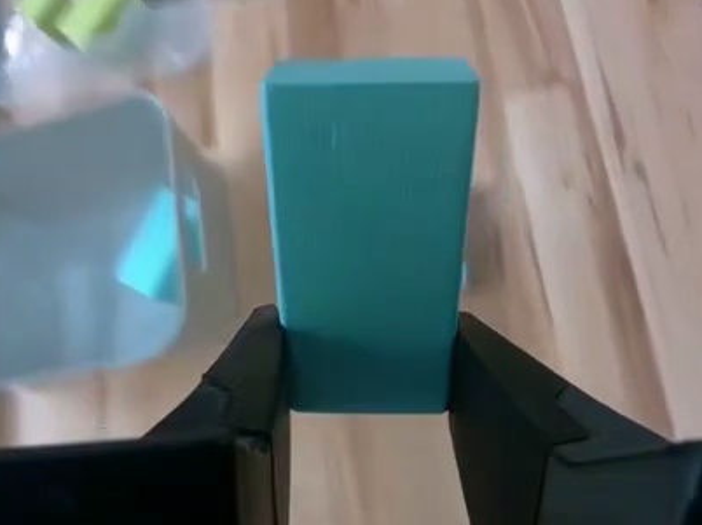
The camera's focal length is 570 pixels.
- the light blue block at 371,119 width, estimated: 0.030 m
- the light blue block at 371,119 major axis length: 0.059 m
